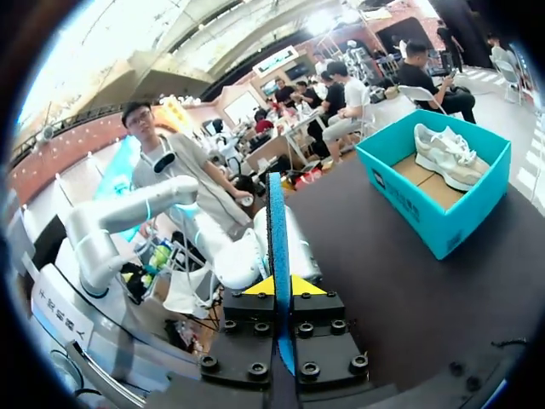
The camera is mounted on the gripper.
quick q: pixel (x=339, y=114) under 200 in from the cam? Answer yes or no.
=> yes
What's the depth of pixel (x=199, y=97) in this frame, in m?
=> 5.912 m
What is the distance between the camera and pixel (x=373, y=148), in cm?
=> 48.7 cm
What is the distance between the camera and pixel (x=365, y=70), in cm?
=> 299.1 cm
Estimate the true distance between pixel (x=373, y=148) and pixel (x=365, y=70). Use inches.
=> 171.1 in
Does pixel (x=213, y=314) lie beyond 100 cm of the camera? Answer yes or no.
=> yes
